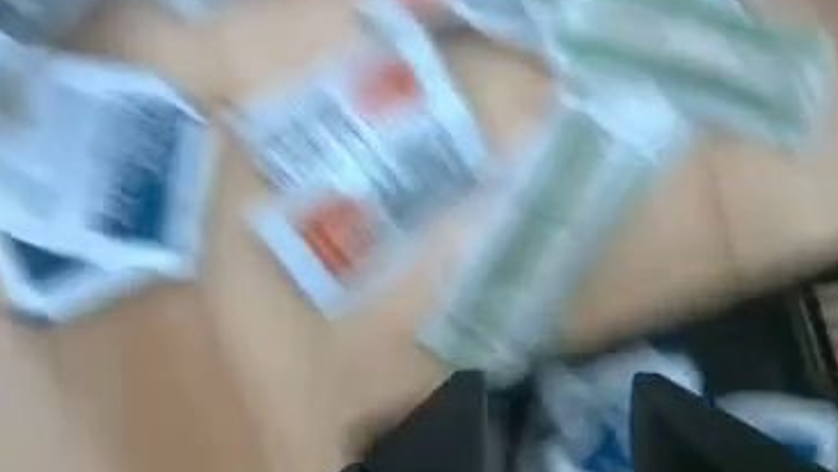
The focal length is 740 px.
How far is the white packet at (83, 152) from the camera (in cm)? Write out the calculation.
Real span ≈ 5.0 cm
Edges: (58, 253), (106, 62)
Span in the image = √((106 − 58)² + (253 − 62)²) = 197 px
Distance from the camera = focal length × real span ÷ span in the image = 740 × 5.0 ÷ 197 = 18.8 cm
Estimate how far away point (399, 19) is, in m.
0.21
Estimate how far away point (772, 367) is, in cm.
22.6
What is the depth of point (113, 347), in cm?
18.7
